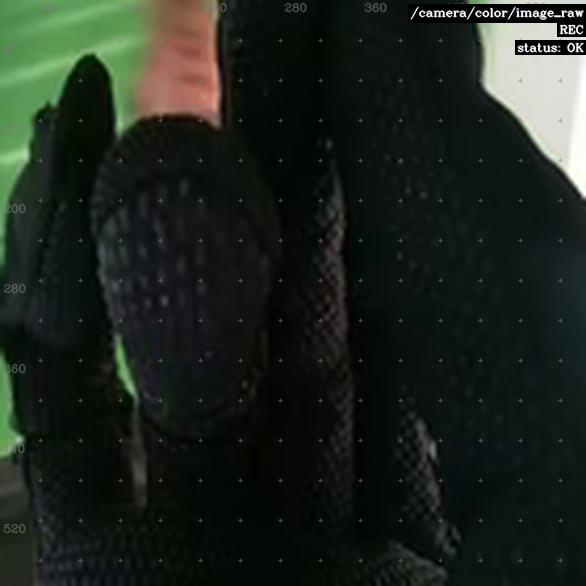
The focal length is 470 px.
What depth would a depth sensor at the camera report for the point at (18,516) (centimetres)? 190.0 cm
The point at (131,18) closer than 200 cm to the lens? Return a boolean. True
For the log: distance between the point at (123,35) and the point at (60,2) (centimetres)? 13.4 cm
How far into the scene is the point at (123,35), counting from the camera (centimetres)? 99.9 cm
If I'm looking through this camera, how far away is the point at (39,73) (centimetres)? 95.4 cm
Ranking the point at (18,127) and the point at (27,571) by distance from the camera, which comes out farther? The point at (27,571)
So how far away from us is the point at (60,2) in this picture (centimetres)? 93.8 cm
